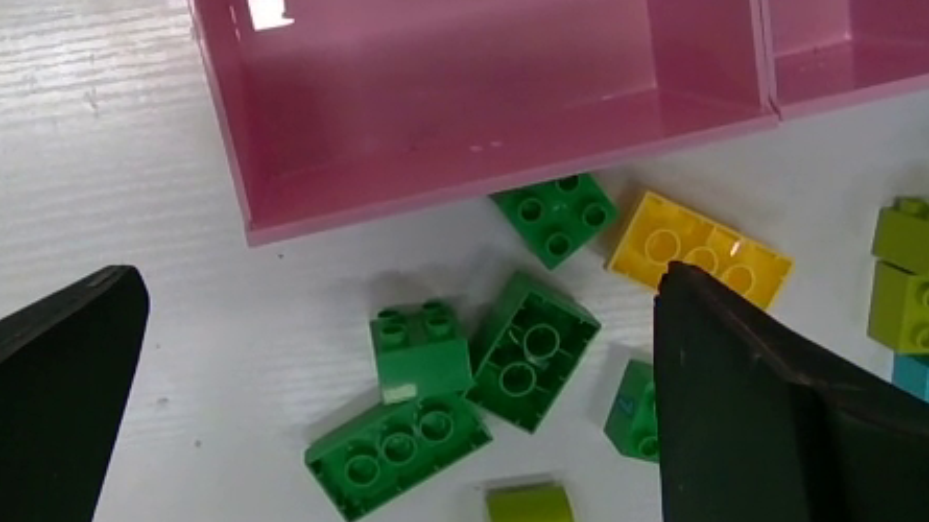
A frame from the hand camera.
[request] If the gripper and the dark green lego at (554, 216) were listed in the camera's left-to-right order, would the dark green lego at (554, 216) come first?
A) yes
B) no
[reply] B
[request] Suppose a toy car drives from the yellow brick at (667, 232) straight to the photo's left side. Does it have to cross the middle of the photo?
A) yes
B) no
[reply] A
